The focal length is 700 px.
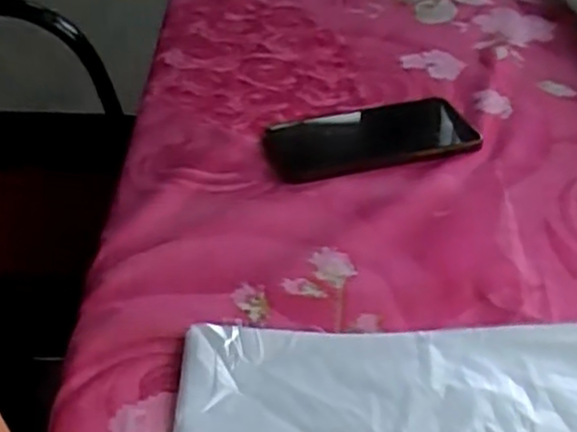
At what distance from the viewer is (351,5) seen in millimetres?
728

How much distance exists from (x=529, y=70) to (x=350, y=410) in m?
0.407

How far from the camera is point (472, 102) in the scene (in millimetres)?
601

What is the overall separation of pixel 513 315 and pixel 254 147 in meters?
0.242

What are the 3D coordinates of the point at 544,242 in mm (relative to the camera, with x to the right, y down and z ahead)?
(172, 18, 468)

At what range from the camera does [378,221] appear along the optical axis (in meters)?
0.486

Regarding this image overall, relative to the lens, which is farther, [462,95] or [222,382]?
[462,95]

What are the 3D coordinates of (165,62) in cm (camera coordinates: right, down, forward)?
(-11.6, -14.6, 66.1)

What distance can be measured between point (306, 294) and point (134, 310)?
0.348 feet

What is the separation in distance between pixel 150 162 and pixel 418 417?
29.8 cm

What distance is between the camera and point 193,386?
378 mm

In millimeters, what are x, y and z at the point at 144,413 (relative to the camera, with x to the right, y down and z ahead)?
(-77, 106, 373)

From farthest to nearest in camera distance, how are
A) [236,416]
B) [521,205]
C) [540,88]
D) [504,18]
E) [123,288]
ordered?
[504,18]
[540,88]
[521,205]
[123,288]
[236,416]

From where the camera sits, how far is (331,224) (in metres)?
0.484

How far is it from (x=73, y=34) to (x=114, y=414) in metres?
0.652

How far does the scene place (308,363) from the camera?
39.4 centimetres

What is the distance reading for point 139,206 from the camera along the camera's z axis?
514 millimetres

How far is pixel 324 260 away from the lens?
0.455 metres

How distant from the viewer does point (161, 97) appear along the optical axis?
62.2 cm

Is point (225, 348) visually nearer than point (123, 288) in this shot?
Yes

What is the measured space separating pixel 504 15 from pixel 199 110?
33.7 centimetres

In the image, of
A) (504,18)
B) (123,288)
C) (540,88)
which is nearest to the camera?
(123,288)

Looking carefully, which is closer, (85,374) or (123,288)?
(85,374)
